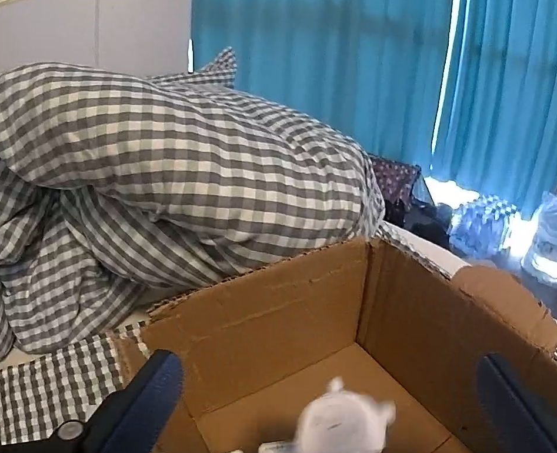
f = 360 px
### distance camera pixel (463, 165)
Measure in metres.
2.11

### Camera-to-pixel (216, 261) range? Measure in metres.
0.33

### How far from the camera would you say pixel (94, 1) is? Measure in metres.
0.92

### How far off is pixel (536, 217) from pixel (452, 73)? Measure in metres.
1.06

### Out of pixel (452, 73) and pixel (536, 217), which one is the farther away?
pixel (452, 73)

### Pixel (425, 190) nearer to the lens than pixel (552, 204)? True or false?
False.

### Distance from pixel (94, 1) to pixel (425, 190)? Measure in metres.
1.92

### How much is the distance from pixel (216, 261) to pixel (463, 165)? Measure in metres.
2.21

